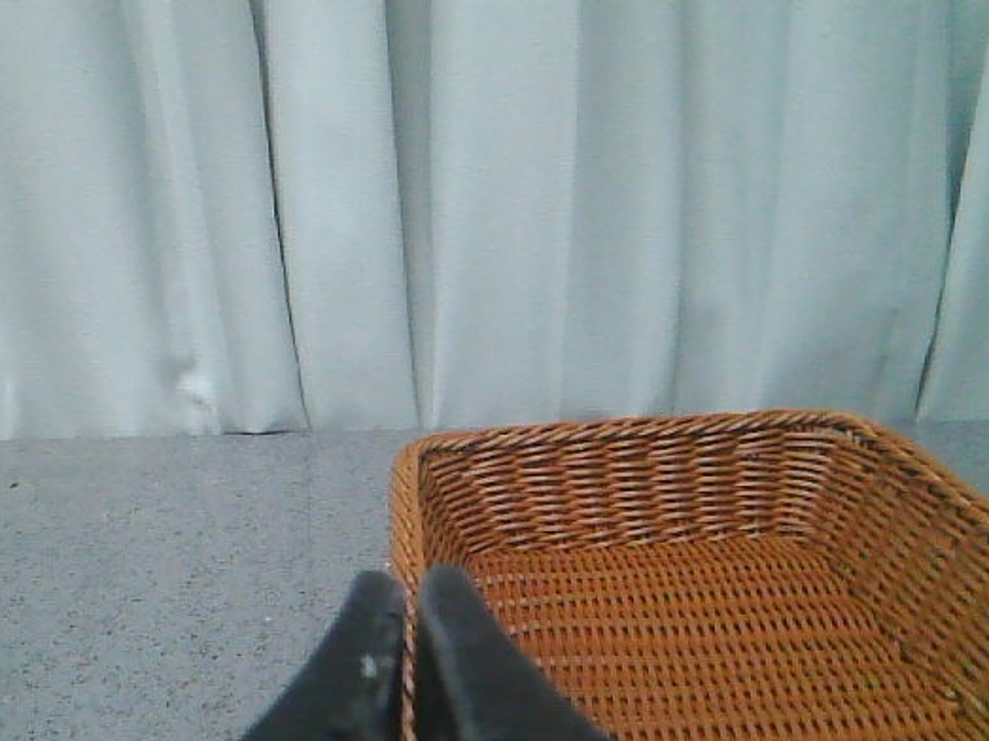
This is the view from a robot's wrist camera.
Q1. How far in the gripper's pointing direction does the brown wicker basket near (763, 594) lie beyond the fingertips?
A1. Around 270 millimetres to go.

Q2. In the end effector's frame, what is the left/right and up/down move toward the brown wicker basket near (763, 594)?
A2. Move 167 millimetres right and 153 millimetres down.

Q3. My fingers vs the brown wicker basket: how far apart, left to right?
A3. Probably 167 millimetres right.

